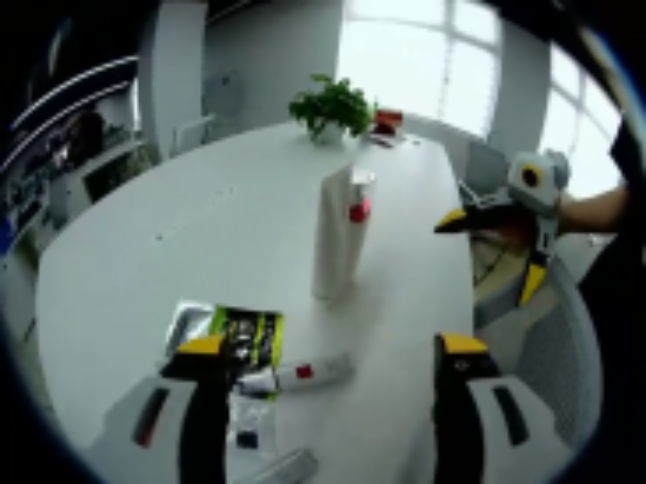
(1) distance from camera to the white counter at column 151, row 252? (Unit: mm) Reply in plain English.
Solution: It's 319 mm away.
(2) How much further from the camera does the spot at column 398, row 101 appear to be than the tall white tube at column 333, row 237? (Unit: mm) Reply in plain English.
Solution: The spot at column 398, row 101 is 1687 mm farther back.
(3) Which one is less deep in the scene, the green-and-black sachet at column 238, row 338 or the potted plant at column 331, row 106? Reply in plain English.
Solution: Closer: the green-and-black sachet
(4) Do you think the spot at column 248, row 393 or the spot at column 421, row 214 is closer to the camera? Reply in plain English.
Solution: The nearer one is the spot at column 248, row 393.
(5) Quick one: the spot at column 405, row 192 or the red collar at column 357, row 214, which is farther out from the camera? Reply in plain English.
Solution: The spot at column 405, row 192 is more distant.
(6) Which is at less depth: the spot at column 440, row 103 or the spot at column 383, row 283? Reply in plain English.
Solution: The closer one is the spot at column 383, row 283.
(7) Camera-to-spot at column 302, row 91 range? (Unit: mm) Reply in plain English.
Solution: About 2130 mm from the camera.
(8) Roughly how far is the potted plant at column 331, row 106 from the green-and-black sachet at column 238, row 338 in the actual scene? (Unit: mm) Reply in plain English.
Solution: Around 878 mm, point to point.
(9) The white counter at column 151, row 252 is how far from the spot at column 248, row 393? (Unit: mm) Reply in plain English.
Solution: approx 334 mm
